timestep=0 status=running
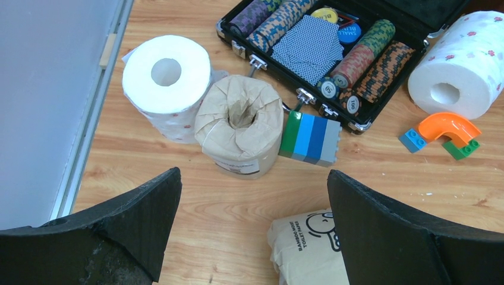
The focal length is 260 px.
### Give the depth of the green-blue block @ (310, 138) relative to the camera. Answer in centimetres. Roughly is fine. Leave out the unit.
37

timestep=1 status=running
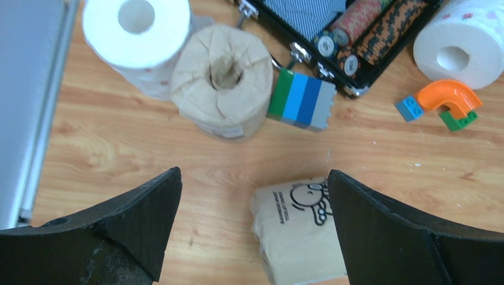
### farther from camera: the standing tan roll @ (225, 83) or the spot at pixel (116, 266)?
standing tan roll @ (225, 83)

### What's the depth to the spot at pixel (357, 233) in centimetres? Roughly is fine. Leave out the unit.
11

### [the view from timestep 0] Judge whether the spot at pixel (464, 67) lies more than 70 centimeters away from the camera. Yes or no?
no

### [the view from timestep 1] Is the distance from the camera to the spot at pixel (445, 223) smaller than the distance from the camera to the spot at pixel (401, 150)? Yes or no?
yes

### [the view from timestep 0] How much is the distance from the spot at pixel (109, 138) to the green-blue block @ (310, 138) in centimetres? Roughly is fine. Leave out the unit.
31

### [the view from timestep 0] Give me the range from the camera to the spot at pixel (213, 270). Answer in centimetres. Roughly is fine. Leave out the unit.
34

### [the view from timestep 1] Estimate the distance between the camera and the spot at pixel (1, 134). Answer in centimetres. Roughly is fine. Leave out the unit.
35

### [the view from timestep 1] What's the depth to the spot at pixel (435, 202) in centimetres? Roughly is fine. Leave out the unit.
36

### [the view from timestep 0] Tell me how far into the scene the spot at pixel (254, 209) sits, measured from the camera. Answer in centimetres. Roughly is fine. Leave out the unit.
37

